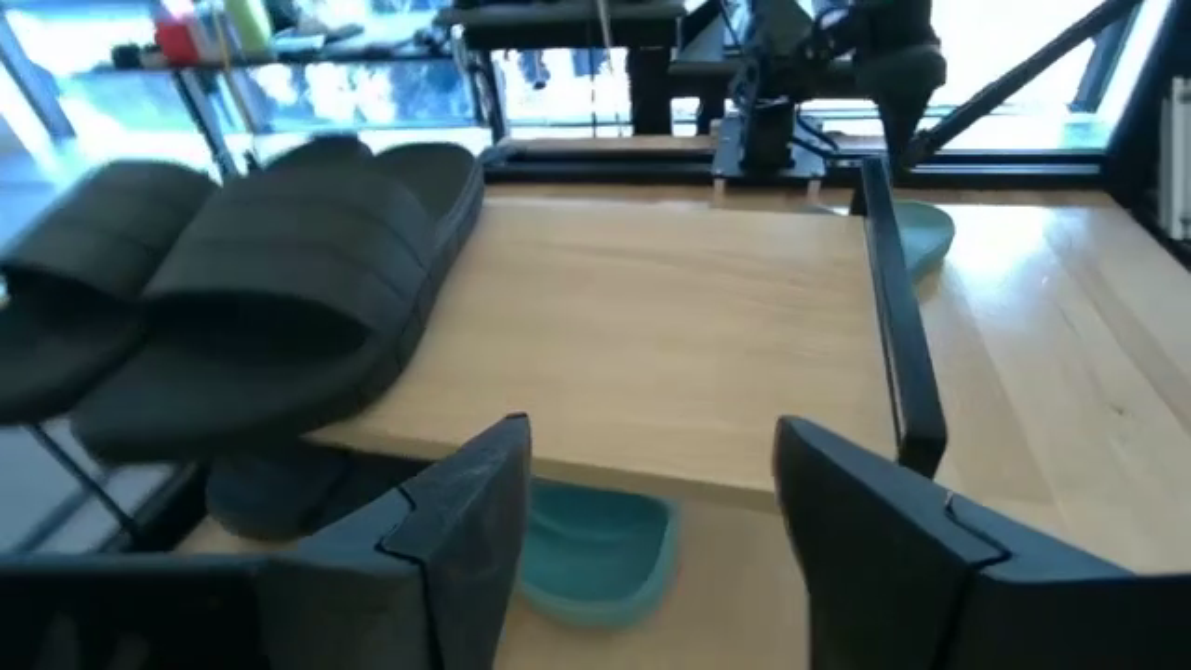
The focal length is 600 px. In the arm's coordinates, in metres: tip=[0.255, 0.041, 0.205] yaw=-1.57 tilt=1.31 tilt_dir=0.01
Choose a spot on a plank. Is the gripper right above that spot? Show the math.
Plank: pixel (652, 326)
Spot straight below the gripper: (659, 654)
Error right in the image ≈ 0.008 m
Error up in the image ≈ 0.140 m
Image right, in the arm's axes = (cos(yaw), sin(yaw)) = (cos(-1.57), sin(-1.57)) = (0.001, -1.000)
Image up, in the arm's axes = (-sin(yaw), cos(yaw)) = (1.000, 0.001)
Move = error right × image right + error up × image up = 0.008 × (0.001, -1.000) + 0.140 × (1.000, 0.001) = (0.140, -0.008) m
Target = tip + move = (0.255, 0.041) + (0.140, -0.008) = (0.395, 0.033) m
Length of the move = √(0.140² + (-0.008)²) = 0.140 m
Lined up (within 0.02 m)? 0.140 ≥ 0.02, so no
